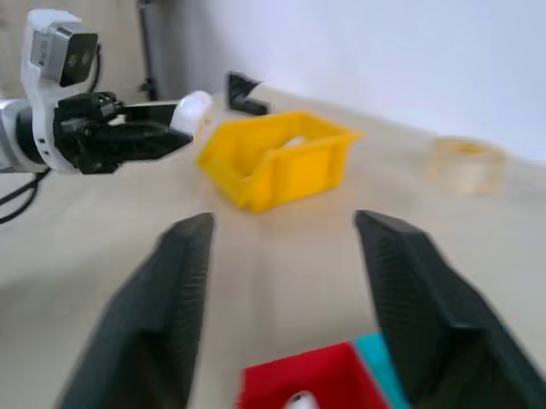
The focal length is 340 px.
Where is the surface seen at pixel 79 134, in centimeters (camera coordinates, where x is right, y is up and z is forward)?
(-14.7, 5.5, 26.2)

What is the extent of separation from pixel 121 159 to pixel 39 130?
2.49 inches

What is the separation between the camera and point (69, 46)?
9.45 inches

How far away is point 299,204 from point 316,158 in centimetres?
6.3

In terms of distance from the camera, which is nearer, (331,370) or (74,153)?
(331,370)

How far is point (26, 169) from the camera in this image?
29.6 centimetres

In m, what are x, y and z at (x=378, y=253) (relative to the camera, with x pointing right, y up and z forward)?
(0.028, -0.013, 0.086)

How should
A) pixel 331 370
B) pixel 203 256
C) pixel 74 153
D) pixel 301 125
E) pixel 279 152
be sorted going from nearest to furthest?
pixel 203 256, pixel 331 370, pixel 74 153, pixel 279 152, pixel 301 125

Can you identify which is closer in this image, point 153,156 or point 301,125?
point 153,156

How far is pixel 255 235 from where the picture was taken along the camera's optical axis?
1.232ft

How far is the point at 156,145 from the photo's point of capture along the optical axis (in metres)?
0.266

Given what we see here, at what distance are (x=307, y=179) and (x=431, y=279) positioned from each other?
0.360 metres

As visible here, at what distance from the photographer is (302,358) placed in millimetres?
191

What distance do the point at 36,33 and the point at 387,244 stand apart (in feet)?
0.910

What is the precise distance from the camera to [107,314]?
64 mm

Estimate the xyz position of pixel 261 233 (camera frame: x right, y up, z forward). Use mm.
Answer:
(-7, -34, 379)

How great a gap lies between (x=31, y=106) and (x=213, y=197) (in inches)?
8.91

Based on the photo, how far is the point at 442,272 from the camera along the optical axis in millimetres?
66

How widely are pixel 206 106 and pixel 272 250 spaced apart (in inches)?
6.27

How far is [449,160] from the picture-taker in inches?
19.44

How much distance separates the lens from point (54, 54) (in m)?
0.241

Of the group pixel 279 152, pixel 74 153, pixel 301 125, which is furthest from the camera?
pixel 301 125

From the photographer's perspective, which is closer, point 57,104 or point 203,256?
point 203,256
